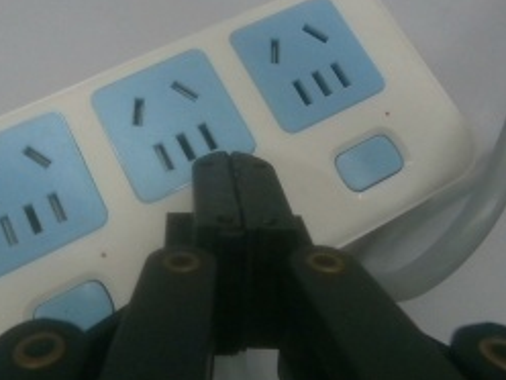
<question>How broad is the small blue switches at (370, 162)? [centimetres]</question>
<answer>1.1 centimetres.</answer>
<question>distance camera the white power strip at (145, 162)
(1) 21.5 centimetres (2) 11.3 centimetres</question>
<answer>2</answer>
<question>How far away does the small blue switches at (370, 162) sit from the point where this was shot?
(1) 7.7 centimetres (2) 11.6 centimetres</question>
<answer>2</answer>
